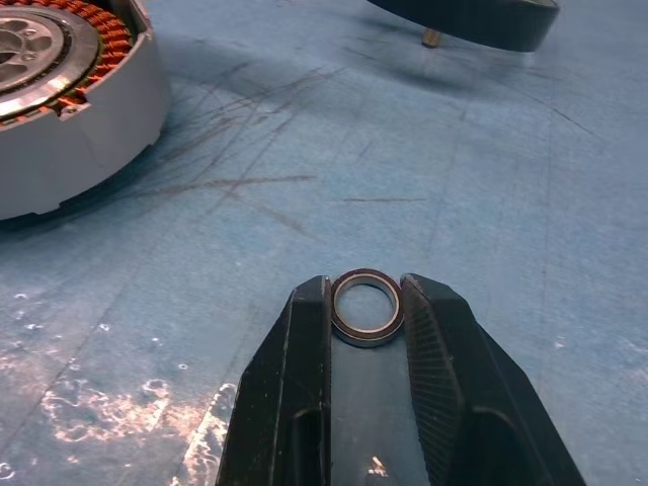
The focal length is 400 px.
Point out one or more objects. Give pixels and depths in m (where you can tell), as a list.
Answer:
- housing [61, 102]: 0.105 m
- small metal ring [365, 307]

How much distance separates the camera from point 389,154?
5.39 inches

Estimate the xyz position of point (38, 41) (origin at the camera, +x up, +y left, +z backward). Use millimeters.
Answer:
(61, 84, -116)

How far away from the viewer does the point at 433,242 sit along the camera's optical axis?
0.386 ft

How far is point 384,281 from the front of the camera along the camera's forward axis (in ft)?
0.349

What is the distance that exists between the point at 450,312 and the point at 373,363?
0.028m

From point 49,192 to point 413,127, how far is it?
0.384 ft

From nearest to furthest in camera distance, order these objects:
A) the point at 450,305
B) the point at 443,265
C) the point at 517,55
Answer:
the point at 450,305 → the point at 443,265 → the point at 517,55

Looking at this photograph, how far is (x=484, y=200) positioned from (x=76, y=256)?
0.122 metres

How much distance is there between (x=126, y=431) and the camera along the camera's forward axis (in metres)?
0.085

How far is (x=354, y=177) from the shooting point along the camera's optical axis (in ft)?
0.426

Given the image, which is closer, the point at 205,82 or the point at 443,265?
the point at 443,265

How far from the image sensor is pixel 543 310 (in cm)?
10.7

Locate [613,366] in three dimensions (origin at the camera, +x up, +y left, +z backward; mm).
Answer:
(-30, -73, -100)

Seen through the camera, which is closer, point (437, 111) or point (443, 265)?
point (443, 265)

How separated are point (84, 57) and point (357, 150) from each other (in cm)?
8.7

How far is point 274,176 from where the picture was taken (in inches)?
5.05

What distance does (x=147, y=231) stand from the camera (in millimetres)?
114
